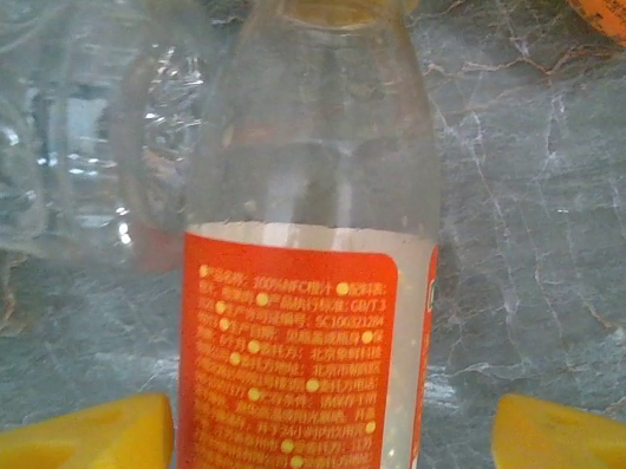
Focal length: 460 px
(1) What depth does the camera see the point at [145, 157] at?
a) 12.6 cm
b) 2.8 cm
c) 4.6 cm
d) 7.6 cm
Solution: a
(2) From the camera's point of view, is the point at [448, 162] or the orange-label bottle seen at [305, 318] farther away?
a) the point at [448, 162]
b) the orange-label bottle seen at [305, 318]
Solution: a
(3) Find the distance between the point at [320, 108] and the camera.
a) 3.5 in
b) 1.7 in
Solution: a
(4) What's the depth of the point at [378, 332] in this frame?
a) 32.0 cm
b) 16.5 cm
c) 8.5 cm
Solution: c
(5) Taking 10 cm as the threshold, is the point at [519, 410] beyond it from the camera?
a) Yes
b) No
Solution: b
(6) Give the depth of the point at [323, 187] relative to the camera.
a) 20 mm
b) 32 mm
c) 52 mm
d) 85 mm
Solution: d
